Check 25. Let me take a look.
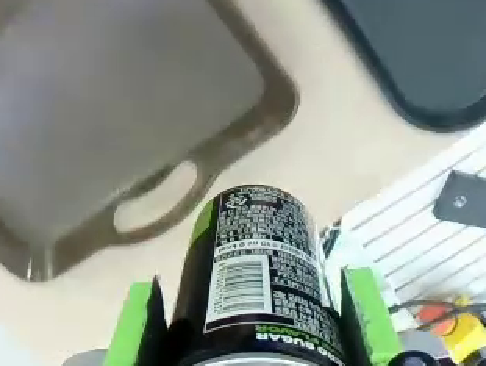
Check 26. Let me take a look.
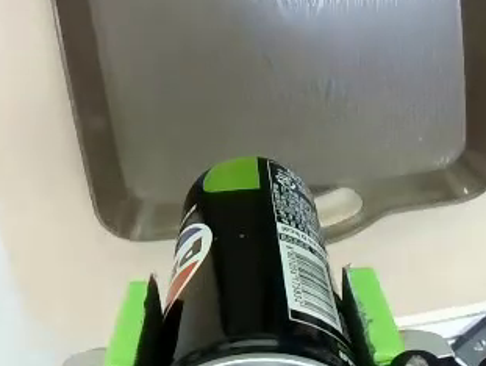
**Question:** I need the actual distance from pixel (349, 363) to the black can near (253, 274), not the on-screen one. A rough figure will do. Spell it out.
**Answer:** three centimetres

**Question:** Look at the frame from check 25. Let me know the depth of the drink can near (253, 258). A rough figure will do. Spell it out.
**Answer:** fourteen centimetres

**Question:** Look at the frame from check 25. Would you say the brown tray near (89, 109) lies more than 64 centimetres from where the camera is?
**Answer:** nope

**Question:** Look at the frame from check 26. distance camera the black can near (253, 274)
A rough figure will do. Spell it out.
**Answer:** thirteen centimetres

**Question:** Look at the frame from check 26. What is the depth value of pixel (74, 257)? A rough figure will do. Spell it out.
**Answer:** forty-three centimetres

